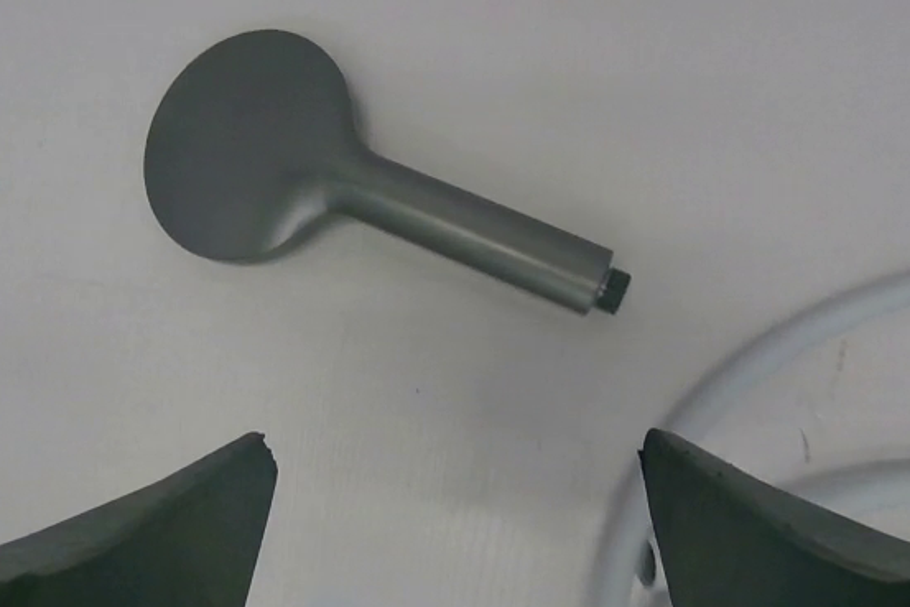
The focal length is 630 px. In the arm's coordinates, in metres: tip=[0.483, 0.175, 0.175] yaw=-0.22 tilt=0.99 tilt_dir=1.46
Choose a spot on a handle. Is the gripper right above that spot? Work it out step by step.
Handle: pixel (474, 231)
Spot straight below the gripper: (517, 428)
Offset right in the image ≈ -0.015 m
Offset up in the image ≈ 0.090 m
Image right, in the arm's axes = (cos(yaw), sin(yaw)) = (cos(-0.22), sin(-0.22)) = (0.976, -0.218)
Image up, in the arm's axes = (-sin(yaw), cos(yaw)) = (0.218, 0.976)
Move = offset right × image right + offset up × image up = -0.015 × (0.976, -0.218) + 0.090 × (0.218, 0.976) = (0.005, 0.091) m
New position = tip + move = (0.483, 0.175) + (0.005, 0.091) = (0.488, 0.266) m
Length of the move = √(0.005² + 0.091²) = 0.091 m
Lined up (within 0.02 m)? 0.091 ≥ 0.02, so no
